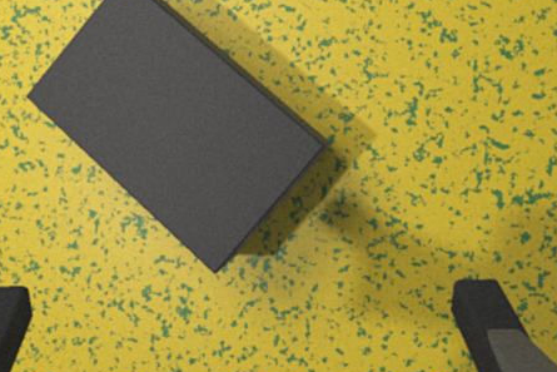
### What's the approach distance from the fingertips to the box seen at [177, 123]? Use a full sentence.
The approach depth from the fingertips to the box seen at [177, 123] is about 10.6 centimeters.

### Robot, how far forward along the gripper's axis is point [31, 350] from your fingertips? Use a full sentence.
In the pointing direction, the distance still to close between the jaws and point [31, 350] is 11.5 centimeters.

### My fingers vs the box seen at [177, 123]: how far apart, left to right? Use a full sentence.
Seen from the wrist camera, the box seen at [177, 123] is offset from the fingertips by 2.1 centimeters to the left.

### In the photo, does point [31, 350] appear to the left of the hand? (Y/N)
Y

